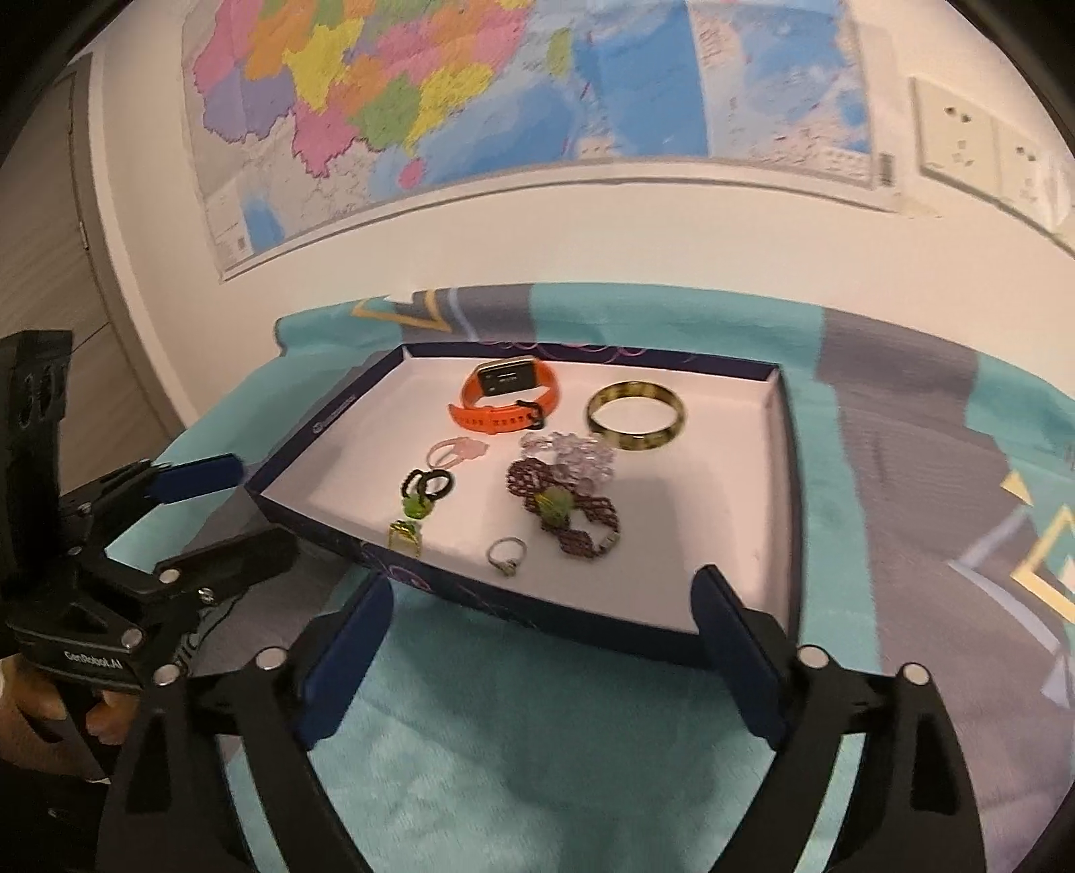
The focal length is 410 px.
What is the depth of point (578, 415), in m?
0.26
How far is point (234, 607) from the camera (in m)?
0.18
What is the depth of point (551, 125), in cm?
25.4
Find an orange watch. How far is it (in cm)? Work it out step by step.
Position in the image: (517, 374)
Opposite edges: (460, 400), (559, 390)
Size in pixels = √((559 − 460)² + (400 − 390)²) = 100 px
True size ≈ 6.9 cm
Depth = focal length × true size / size in pixels = 410 × 6.9 / 100 = 28.3 cm
